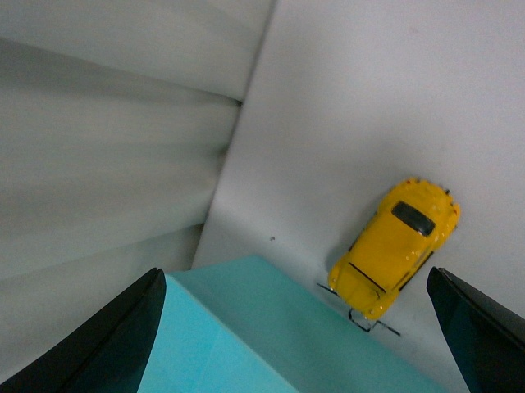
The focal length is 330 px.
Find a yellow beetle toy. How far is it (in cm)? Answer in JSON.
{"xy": [395, 244], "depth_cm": 20.2}
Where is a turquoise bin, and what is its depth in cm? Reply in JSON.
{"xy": [262, 336], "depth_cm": 19.8}
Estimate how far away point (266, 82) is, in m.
0.285
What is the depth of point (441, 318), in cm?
9.3
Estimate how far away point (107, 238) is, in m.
0.238
